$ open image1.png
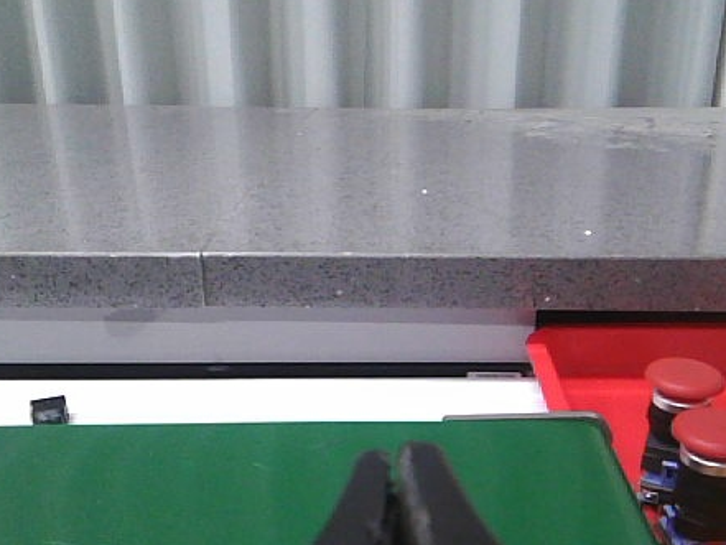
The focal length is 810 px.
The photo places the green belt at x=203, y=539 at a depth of 0.305 metres.
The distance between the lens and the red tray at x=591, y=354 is 0.544 metres.
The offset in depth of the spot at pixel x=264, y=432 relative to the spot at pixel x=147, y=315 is -0.189 metres.
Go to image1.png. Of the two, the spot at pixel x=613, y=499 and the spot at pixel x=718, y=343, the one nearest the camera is the spot at pixel x=613, y=499.
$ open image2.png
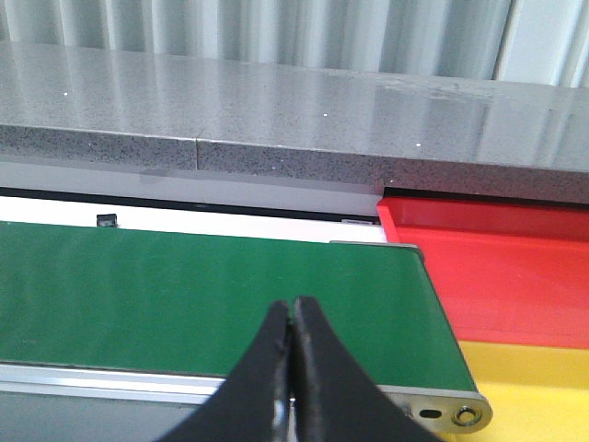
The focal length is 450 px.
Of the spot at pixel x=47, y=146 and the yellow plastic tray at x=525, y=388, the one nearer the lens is the yellow plastic tray at x=525, y=388.
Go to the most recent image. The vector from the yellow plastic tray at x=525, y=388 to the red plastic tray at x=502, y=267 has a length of 0.176 metres.
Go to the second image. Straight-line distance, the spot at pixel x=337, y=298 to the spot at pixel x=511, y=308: 0.206 metres.
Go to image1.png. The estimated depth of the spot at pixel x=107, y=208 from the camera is 0.620 metres.
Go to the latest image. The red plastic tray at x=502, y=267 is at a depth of 0.486 metres.
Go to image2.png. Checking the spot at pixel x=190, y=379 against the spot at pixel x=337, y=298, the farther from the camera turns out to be the spot at pixel x=337, y=298.
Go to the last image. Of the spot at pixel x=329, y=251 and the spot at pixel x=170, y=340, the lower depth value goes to the spot at pixel x=170, y=340.
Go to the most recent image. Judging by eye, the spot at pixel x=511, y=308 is 0.420 metres from the camera.
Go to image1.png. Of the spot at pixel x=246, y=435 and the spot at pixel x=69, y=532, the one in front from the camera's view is the spot at pixel x=69, y=532.
